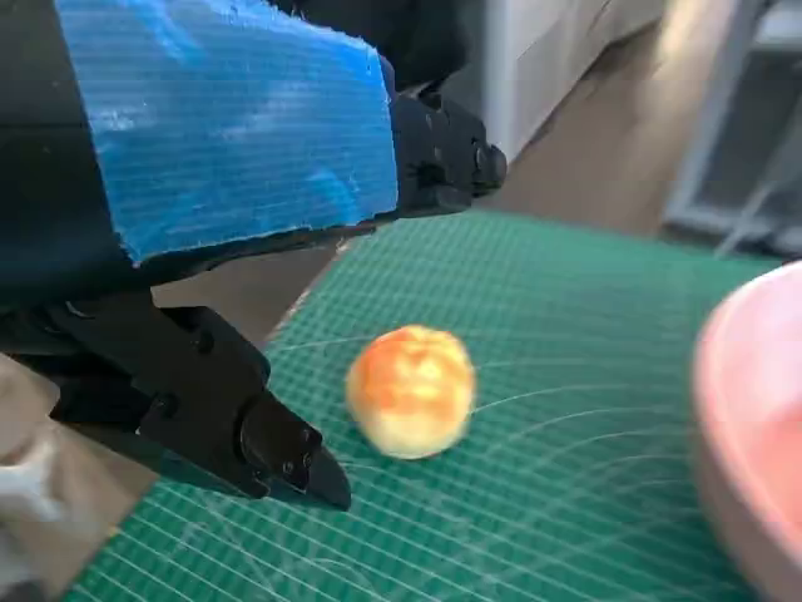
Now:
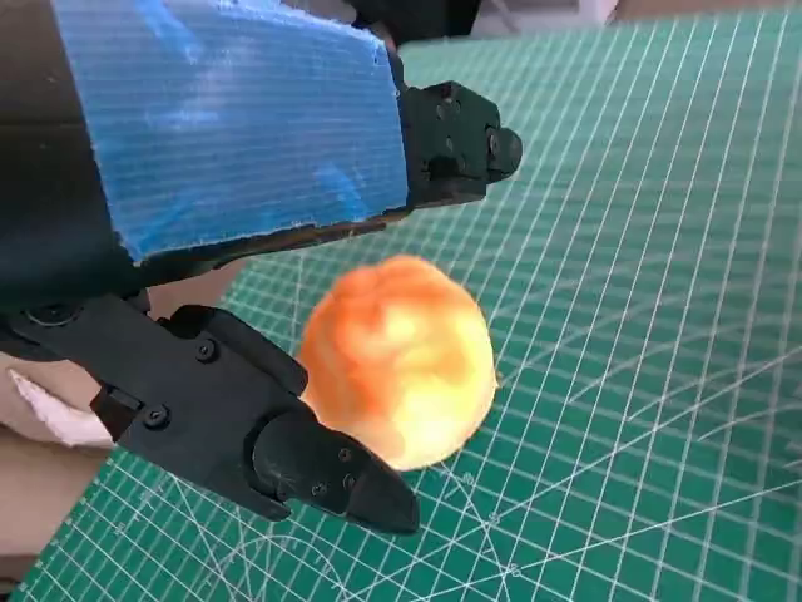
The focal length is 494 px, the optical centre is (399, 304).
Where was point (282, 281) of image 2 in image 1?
[304, 363]
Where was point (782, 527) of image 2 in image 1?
[647, 550]
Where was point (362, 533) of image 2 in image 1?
[389, 558]
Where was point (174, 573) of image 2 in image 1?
[225, 590]
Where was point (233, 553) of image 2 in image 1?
[281, 574]
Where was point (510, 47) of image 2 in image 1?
[477, 215]
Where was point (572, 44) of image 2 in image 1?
[520, 226]
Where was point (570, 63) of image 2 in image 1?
[520, 239]
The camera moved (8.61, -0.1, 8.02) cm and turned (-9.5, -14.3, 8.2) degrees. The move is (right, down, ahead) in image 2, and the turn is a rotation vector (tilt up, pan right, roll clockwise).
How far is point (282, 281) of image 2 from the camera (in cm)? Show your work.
In image 1: (304, 363)
Lens distortion: small
Corrected for the turn = (304, 363) rotated by (9.5, 14.3, -8.2) degrees = (432, 284)
Shift in x = 432 − 282 = 150 px
Pixels from centre = 432 − 399 = 33 px
Depth = (focal length × move right − pixels from centre × move ahead) ÷ shift = (494 × 8.61 − 33 × 8.02) ÷ 150 = (4253.34 − 264.66) ÷ 150 = 3988.68 ÷ 150 = 26.6 cm
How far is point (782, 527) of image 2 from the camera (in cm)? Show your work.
In image 1: (647, 550)
Lens distortion: small
Corrected for the turn = (647, 550) rotated by (9.5, 14.3, -8.2) degrees = (836, 439)
Shift in y = 439 − 527 = -88 px
Pixels from centre = 439 − 304 = 135 px
Depth = (focal length × move down − pixels from centre × move ahead) ÷ shift = (494 × (-0.1) − 135 × 8.02) ÷ (-88) = (-49.4 − 1082.7) ÷ (-88) = -1132.1 ÷ (-88) = 12.9 cm
